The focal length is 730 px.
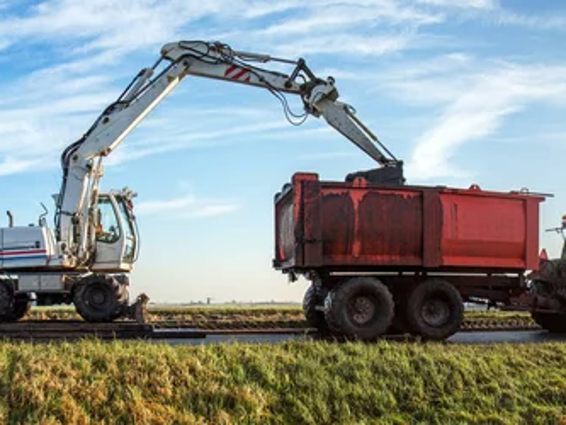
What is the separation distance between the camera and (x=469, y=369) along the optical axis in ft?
32.0

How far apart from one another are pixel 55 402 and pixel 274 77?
1010 centimetres

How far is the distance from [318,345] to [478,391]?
2.18m

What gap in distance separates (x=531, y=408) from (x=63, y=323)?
9.57 meters

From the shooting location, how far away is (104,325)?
47.0ft

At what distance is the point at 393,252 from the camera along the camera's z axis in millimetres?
12537

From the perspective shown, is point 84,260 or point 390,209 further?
point 84,260

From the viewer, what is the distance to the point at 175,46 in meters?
16.7

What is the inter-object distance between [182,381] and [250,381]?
815mm

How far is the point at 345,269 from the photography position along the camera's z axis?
1265cm

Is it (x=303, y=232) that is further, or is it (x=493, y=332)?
(x=493, y=332)

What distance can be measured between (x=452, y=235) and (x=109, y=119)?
8524 mm

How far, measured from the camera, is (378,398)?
8954 mm

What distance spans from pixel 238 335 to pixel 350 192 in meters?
3.53

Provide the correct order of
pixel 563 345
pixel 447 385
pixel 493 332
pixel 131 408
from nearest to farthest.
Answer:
pixel 131 408 → pixel 447 385 → pixel 563 345 → pixel 493 332

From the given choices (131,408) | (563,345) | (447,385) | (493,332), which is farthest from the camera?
(493,332)

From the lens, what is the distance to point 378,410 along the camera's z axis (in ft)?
29.0

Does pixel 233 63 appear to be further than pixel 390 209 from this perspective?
Yes

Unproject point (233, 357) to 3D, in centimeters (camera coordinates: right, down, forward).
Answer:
(-62, 184, 930)

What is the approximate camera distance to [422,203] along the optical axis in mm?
12697

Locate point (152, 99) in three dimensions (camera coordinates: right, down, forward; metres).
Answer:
(-2.98, -2.58, 16.86)

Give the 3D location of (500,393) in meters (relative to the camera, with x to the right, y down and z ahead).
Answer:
(2.81, 2.33, 9.34)

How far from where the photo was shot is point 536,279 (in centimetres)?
1580
